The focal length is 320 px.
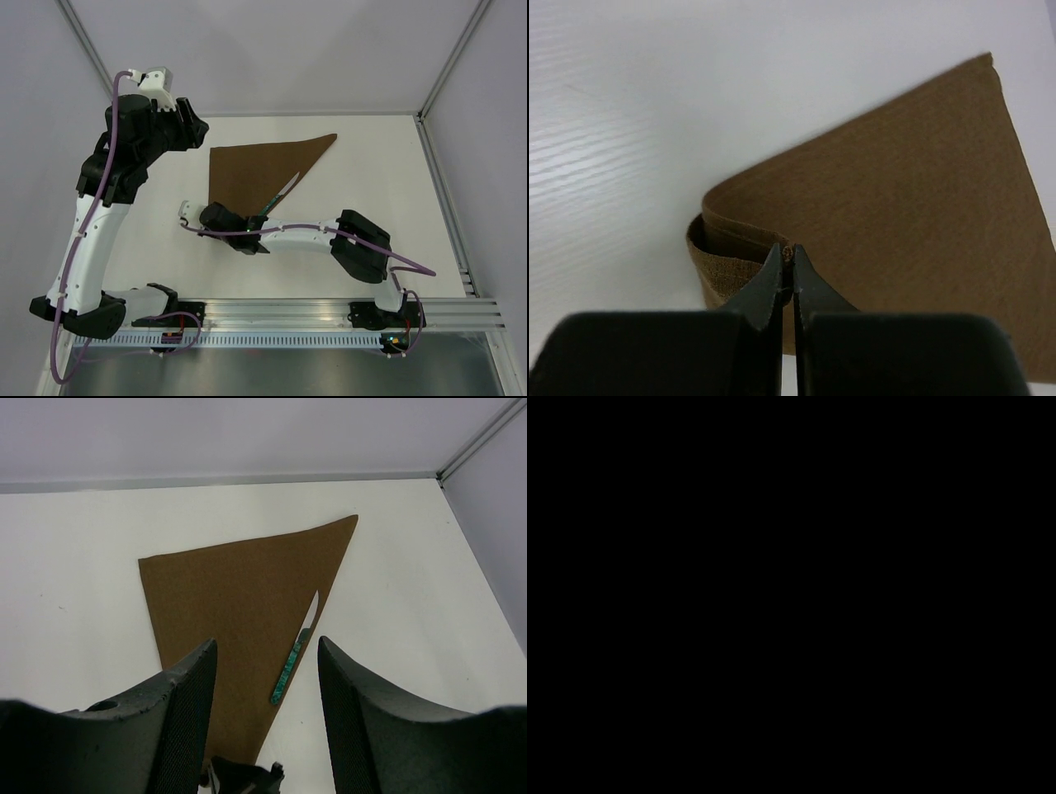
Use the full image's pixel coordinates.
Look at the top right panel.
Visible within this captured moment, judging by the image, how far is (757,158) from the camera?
0.759 ft

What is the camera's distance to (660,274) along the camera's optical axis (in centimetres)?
20.1

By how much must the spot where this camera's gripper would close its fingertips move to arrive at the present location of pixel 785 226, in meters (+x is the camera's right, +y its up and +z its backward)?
(-0.002, 0.001, -0.088)

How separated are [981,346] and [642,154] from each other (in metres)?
0.204

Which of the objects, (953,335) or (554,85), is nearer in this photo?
(953,335)

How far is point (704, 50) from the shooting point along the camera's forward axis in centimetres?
21.6

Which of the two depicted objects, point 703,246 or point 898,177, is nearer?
point 703,246

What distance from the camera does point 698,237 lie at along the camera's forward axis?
20.5cm

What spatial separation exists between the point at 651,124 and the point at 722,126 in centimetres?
4.5

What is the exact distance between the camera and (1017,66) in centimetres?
37.9

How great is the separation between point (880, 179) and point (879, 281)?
87 mm

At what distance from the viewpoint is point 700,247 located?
0.667 ft

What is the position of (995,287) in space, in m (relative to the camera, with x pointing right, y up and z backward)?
(0.223, -0.097, -0.348)

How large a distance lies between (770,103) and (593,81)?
11.2 cm

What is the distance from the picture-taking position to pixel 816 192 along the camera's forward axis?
0.816ft

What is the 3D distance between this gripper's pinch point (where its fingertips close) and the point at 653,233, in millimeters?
98

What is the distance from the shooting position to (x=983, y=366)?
0.097 ft

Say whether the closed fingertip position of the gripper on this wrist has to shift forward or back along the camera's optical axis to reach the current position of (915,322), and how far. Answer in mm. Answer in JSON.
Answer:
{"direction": "back", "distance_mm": 116}

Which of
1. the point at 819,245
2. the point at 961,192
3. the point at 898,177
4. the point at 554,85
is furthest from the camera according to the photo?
the point at 961,192

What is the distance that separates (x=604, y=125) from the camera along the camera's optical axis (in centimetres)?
18.9

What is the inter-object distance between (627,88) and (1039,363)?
0.500 m

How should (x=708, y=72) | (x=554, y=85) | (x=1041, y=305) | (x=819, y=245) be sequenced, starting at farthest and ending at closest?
(x=1041, y=305) > (x=819, y=245) > (x=708, y=72) > (x=554, y=85)

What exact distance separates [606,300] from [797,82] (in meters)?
0.196

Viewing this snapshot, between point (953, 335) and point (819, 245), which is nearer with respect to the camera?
point (953, 335)

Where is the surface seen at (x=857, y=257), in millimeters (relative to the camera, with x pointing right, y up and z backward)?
(55, -49, -267)

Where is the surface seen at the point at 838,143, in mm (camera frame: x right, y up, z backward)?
(38, 44, -258)

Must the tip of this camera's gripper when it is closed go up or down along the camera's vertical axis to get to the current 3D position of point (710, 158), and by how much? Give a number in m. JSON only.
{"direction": "up", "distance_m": 0.048}
